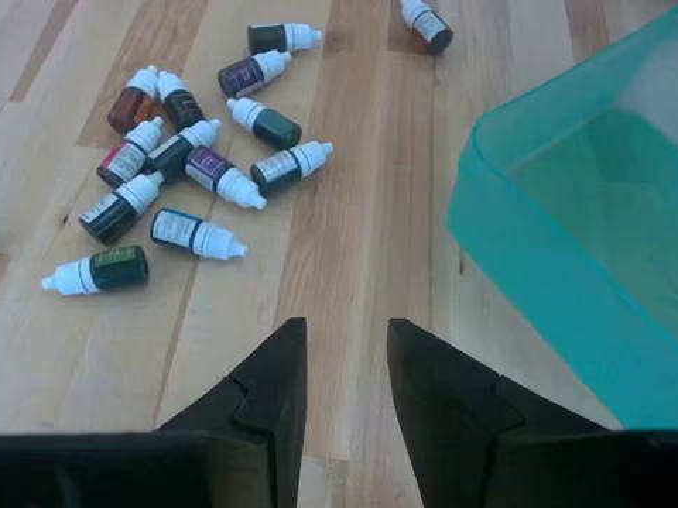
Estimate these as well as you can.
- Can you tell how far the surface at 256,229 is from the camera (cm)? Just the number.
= 24.7
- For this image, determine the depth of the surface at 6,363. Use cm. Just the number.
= 20.1
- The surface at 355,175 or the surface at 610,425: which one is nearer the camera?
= surface at 610,425
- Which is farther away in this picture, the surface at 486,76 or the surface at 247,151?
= surface at 486,76
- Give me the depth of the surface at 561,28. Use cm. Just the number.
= 34.8
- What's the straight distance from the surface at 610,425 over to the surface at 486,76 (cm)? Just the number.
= 22.3
